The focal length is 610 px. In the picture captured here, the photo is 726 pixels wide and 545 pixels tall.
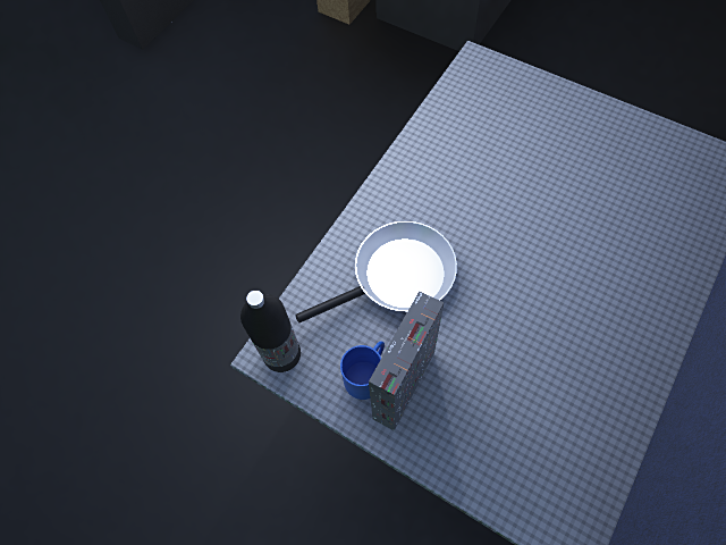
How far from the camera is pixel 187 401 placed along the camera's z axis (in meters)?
2.06

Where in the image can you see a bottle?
(270, 330)

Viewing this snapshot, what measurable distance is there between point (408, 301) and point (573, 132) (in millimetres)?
676

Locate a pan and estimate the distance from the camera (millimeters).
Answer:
(398, 268), 1475 millimeters

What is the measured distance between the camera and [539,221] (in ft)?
5.00

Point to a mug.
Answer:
(360, 368)

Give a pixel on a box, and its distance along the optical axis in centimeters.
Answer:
[405,360], 108.0 centimeters

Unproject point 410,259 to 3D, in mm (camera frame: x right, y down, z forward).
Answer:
(115, -32, 1485)

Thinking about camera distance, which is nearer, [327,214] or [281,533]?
[281,533]

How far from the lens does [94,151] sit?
2.56 m

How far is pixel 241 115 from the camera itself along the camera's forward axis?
261.4 centimetres

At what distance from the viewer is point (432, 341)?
1235 mm

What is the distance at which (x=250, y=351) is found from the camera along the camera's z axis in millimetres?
1399

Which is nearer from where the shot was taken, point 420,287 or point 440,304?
point 440,304

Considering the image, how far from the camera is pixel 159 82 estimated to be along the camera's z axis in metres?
2.72

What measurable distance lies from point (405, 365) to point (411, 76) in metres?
1.90

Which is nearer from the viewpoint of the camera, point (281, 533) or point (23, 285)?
point (281, 533)

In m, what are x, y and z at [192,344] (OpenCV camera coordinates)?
(-0.604, 0.255, 2.148)

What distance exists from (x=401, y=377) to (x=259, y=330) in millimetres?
290

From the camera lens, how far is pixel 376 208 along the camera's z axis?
156.0 cm

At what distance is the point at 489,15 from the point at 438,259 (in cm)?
165.6
